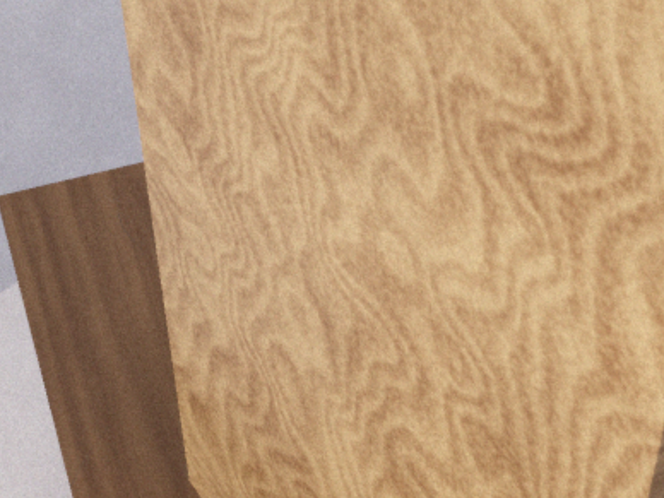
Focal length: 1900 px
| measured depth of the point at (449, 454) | 44.1cm |
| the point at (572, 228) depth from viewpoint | 33.4cm |
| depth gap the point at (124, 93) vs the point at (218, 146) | 76.1cm |
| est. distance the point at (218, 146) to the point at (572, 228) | 17.8cm |
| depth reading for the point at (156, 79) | 51.8cm |
